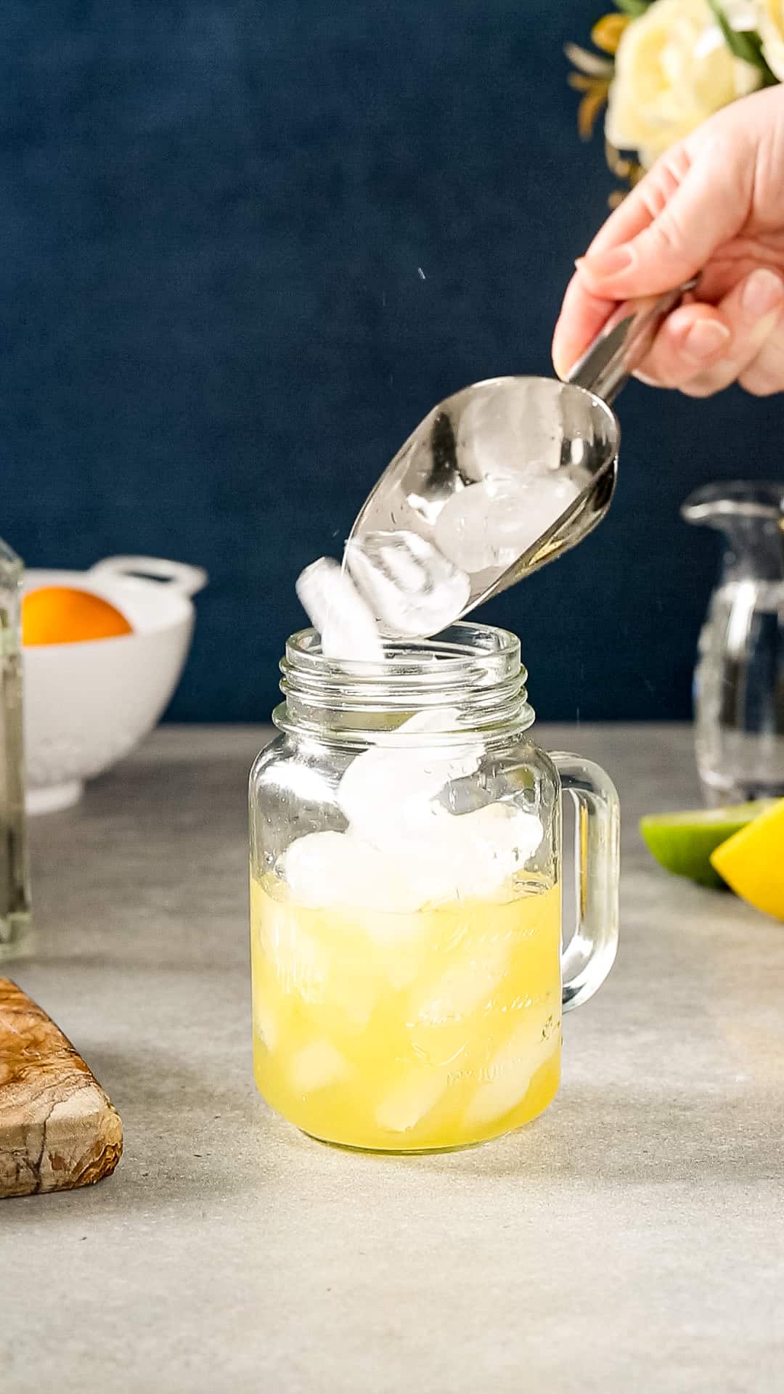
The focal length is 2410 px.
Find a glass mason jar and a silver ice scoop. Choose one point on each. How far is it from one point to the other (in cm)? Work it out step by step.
Glass mason jar: pixel (417, 895), depth ≈ 56.3 cm
Silver ice scoop: pixel (497, 483), depth ≈ 64.7 cm
Difference across the image ≈ 10.6 cm
Depth difference = 64.7 - 56.3 = 8.4 cm
Total distance = sqrt(difference across the image^2 + depth difference^2) = sqrt(10.6^2 + 8.4^2) = 13.5 cm
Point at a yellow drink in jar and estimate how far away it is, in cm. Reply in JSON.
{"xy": [408, 1016], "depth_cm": 56.6}
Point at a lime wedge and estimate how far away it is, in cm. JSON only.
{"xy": [696, 838], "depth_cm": 76.8}
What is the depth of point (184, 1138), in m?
0.596
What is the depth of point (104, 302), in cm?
98.0
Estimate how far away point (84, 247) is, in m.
0.974
